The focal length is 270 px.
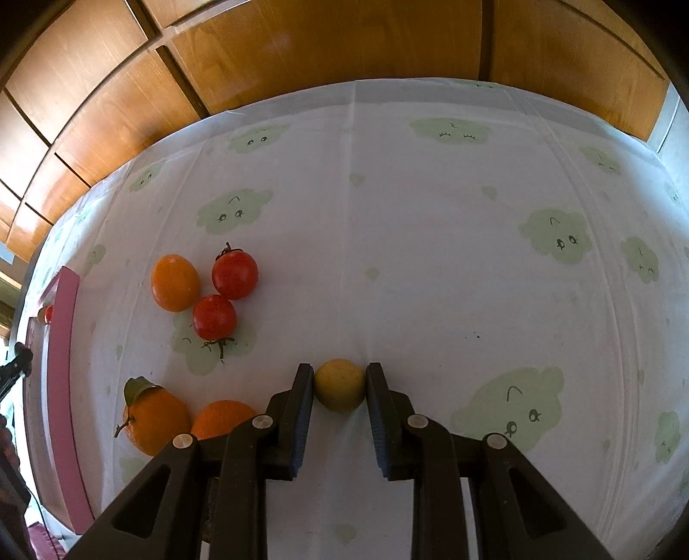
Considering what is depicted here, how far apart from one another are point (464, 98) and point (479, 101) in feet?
0.055

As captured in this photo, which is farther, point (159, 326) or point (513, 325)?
point (159, 326)

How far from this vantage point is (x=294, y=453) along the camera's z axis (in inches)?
2.71

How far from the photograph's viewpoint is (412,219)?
0.151 meters

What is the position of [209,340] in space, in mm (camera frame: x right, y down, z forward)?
(-72, 22, 135)

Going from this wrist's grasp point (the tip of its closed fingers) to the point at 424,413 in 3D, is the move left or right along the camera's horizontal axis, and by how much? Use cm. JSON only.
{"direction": "right", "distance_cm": 4.0}

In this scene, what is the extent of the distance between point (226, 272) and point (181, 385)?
0.256 feet

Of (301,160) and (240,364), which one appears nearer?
(240,364)

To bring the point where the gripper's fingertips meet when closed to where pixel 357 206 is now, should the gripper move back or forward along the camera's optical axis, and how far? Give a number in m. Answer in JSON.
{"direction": "forward", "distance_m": 0.032}

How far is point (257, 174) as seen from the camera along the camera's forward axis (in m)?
0.193

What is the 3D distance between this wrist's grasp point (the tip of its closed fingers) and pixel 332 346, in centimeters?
1.4

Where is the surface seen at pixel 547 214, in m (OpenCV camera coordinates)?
(0.146, -0.060, 0.135)

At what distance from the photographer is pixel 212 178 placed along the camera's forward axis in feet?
0.671

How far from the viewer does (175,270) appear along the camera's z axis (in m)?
0.140

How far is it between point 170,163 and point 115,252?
0.414ft

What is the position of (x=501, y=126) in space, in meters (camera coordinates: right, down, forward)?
(0.151, -0.161, 0.171)

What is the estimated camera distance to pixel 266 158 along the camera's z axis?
0.199 meters

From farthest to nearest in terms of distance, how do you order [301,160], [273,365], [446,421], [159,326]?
[301,160] > [159,326] > [273,365] > [446,421]

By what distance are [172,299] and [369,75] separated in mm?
321

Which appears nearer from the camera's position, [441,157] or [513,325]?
[513,325]

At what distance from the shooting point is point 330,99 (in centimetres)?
22.0

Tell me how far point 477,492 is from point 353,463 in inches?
2.67

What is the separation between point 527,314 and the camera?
118mm

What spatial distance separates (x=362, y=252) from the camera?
0.149m

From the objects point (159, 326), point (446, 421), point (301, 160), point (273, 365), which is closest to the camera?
point (446, 421)

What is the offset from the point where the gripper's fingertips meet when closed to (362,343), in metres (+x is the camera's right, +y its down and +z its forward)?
(0.011, -0.015, 0.002)

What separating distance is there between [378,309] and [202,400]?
4.53 inches
